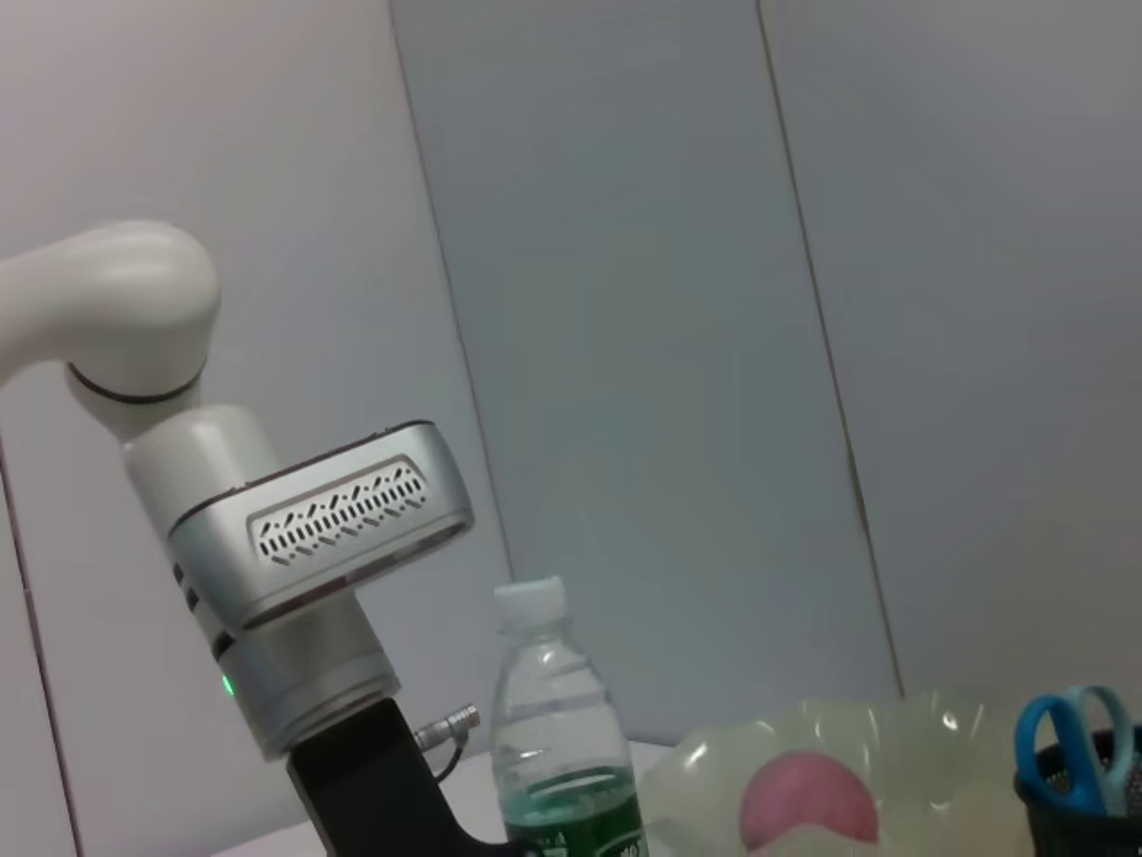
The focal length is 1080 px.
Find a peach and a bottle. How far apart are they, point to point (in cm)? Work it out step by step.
Peach: pixel (807, 797), depth ≈ 52.4 cm
Bottle: pixel (562, 752), depth ≈ 46.2 cm
Gap in the image plane ≈ 12.3 cm
Depth gap = 52.4 − 46.2 = 6.2 cm
Distance = √(gap in the image plane² + depth gap²) = √(12.3² + 6.2²) = 13.8 cm
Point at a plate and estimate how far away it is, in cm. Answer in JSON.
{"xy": [902, 740], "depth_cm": 62.2}
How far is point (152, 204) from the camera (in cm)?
86.1
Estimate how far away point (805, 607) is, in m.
0.71
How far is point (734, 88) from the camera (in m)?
0.69
